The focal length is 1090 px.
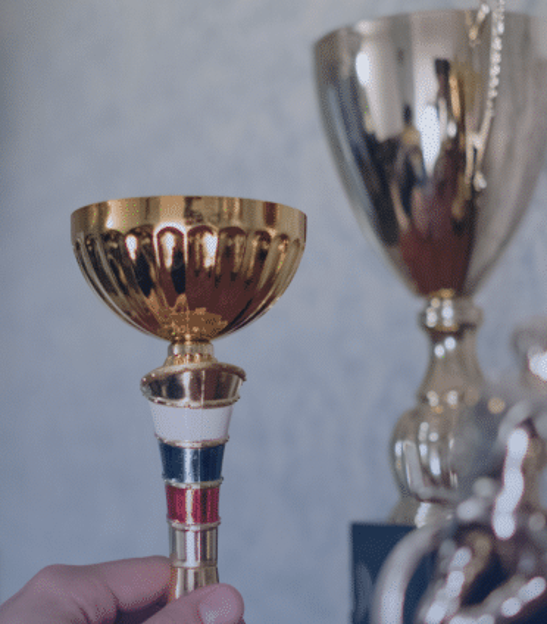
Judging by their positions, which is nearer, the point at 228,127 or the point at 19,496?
the point at 228,127

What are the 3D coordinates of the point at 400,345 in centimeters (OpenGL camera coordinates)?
(12, -3, -108)

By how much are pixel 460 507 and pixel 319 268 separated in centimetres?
83

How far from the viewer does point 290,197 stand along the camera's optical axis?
49.0 inches

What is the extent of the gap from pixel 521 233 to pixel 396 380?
225 mm

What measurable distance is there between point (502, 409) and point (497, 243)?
42 centimetres

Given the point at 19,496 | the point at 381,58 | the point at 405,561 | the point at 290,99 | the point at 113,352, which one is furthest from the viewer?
the point at 19,496

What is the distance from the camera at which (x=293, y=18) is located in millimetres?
1248

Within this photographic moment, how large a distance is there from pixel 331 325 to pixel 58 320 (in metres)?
0.69

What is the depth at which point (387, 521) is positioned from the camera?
74 centimetres

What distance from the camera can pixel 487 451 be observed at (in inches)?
29.0

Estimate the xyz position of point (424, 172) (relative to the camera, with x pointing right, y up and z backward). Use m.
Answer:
(0.10, 0.10, -0.76)

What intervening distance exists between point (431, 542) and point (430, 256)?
0.41 metres

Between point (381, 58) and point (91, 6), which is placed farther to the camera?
point (91, 6)

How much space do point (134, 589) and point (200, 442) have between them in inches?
4.6

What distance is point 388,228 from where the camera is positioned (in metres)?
0.78

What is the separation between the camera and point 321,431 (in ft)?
3.94

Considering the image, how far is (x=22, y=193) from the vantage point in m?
1.90

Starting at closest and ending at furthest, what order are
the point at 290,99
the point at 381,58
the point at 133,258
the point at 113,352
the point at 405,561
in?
1. the point at 405,561
2. the point at 133,258
3. the point at 381,58
4. the point at 290,99
5. the point at 113,352

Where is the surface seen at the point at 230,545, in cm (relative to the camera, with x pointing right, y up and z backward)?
(-5, -29, -136)

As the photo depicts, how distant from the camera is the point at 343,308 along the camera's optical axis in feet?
3.83

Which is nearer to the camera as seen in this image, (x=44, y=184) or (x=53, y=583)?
(x=53, y=583)

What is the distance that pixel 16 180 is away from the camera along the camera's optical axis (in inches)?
75.8
